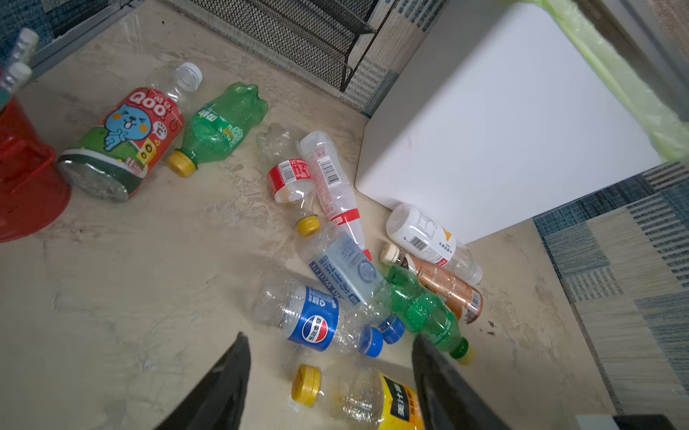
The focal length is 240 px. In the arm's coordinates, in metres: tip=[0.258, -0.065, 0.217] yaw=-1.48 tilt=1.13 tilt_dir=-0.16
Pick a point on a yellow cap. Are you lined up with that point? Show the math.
Yellow cap: pixel (307, 378)
Going straight down, the gripper lands at: (239, 369)
Error right in the picture ≈ 0.056 m
Error up in the picture ≈ -0.007 m
Picture right, in the arm's axes = (cos(yaw), sin(yaw)) = (cos(-1.48), sin(-1.48)) = (0.091, -0.996)
Picture up, in the arm's axes = (-sin(yaw), cos(yaw)) = (0.996, 0.091)
Move = error right × picture right + error up × picture up = 0.056 × (0.091, -0.996) + (-0.007) × (0.996, 0.091) = (-0.002, -0.056) m
Target = tip + move = (0.258, -0.065) + (-0.002, -0.056) = (0.256, -0.121) m
Length of the move = √((-0.002)² + (-0.056)²) = 0.056 m
Lined up (within 0.02 m)? 0.056 ≥ 0.02, so no
